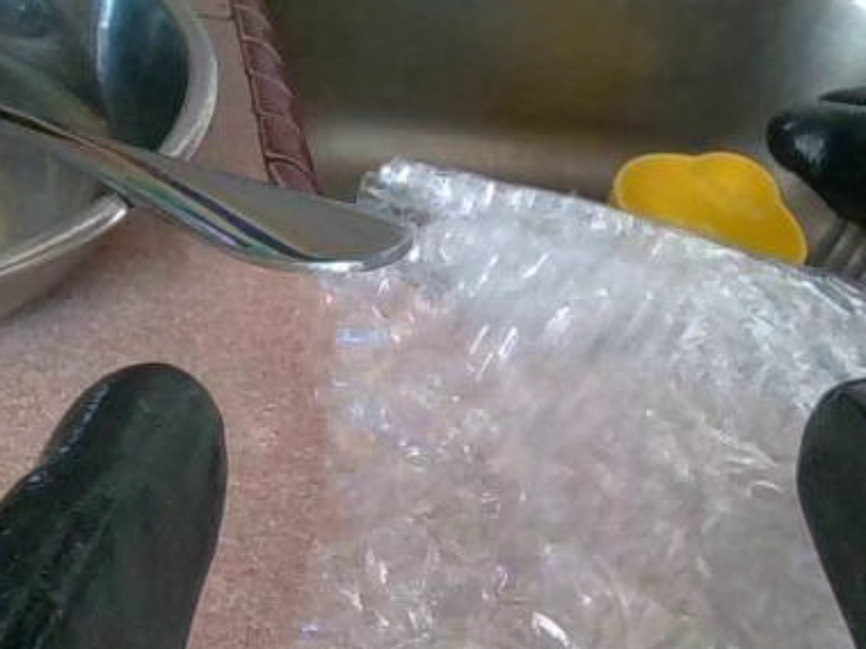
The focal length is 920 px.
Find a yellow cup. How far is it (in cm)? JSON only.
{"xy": [716, 195], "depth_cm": 49.3}
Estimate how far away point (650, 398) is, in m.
0.144
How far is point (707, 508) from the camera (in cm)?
13.5
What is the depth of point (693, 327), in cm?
15.3
